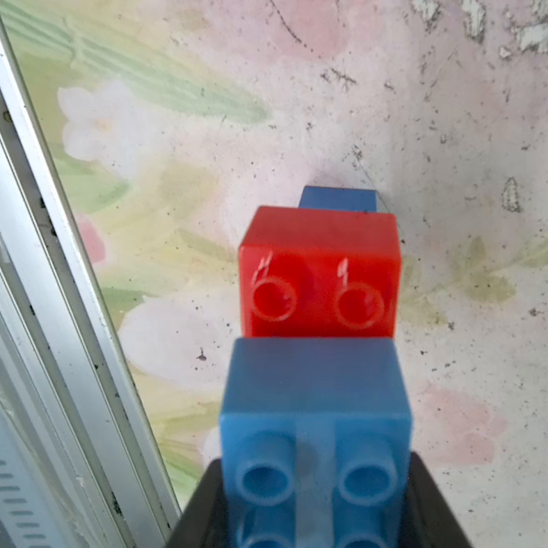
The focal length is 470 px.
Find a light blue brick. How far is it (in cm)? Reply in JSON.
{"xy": [315, 409], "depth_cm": 7.7}
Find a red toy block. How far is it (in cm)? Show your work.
Pixel: (320, 262)
Opposite edges: (239, 271), (400, 273)
Apparent size = √((400 − 239)² + (273 − 271)²) = 161 px
True size ≈ 3.2 cm
Depth = focal length × true size / apparent size = 470 × 3.2 / 161 = 9.3 cm
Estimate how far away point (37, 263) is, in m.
0.240
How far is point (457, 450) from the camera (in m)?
0.259
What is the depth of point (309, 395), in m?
0.080
